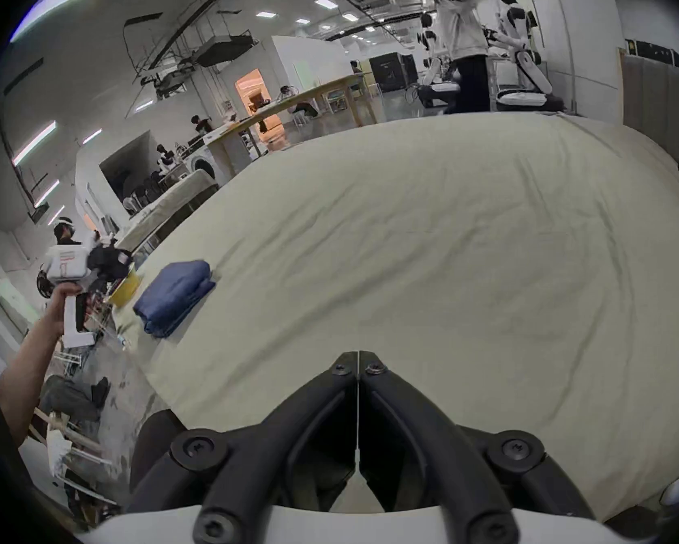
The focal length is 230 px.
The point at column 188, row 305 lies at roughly 36.7 cm from the camera.
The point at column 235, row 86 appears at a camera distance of 532.0 cm.
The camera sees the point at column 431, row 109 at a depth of 271.9 cm.
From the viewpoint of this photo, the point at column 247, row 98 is 578.3 cm away.
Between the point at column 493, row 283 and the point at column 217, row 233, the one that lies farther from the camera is the point at column 217, row 233.
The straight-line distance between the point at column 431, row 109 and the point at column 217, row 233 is 361.2 cm.
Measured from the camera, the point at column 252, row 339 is 27.3 cm away.
